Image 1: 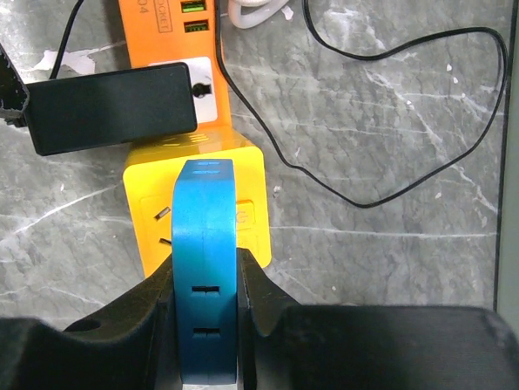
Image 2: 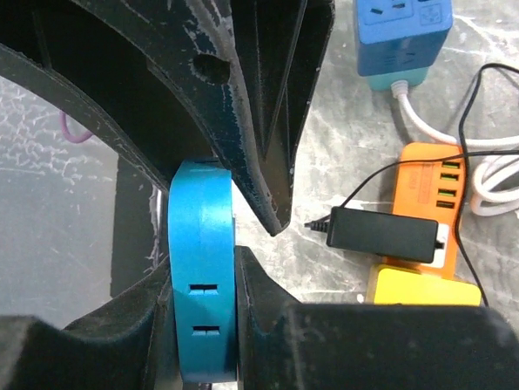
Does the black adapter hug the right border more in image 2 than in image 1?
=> yes
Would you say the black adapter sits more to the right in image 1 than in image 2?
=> no
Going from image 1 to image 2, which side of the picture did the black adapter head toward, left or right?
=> right
